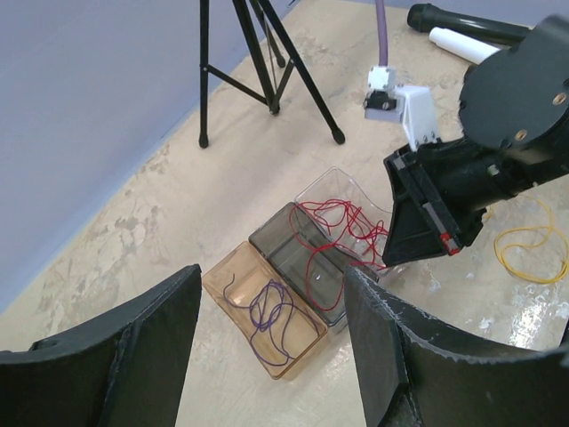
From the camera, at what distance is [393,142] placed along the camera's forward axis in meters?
0.571

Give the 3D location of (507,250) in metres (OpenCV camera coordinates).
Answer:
(0.280, 0.044, 0.443)

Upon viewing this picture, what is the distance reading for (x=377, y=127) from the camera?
594 mm

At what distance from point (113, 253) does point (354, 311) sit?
1.832 ft

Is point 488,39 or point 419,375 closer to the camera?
point 419,375

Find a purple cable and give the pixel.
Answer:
(267,312)

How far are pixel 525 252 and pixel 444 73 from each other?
359 millimetres

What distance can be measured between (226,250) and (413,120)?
34.5 centimetres

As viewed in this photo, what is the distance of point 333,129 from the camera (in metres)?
0.572

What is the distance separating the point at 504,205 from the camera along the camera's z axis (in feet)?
1.556

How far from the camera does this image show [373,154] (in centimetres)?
56.8

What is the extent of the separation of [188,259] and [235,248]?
0.076m

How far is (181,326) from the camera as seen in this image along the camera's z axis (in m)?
0.120

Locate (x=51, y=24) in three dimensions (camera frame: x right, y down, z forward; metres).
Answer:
(-0.355, -0.284, 0.509)

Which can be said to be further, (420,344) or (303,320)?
(303,320)

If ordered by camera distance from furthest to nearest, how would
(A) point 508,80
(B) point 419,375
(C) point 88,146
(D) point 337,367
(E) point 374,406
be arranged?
1. (C) point 88,146
2. (D) point 337,367
3. (A) point 508,80
4. (E) point 374,406
5. (B) point 419,375

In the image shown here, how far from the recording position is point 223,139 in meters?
0.663

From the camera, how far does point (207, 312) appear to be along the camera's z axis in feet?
1.604
